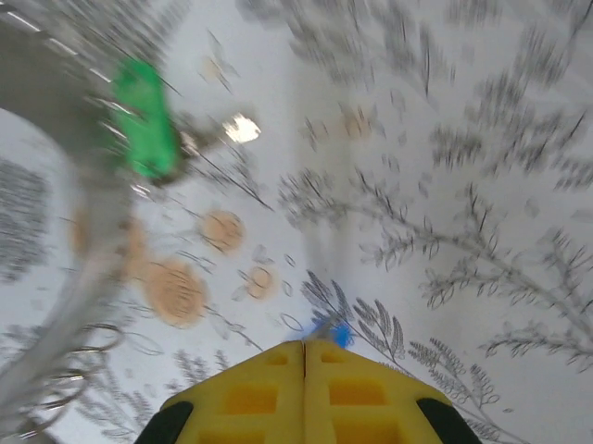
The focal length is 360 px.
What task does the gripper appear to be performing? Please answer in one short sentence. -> The gripper appears to be reaching for or holding a small blue item at its fingertips.
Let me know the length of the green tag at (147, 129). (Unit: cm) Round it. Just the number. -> 5
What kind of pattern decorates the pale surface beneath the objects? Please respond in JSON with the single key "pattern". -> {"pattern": "botanical print of leafy branches and flowers"}
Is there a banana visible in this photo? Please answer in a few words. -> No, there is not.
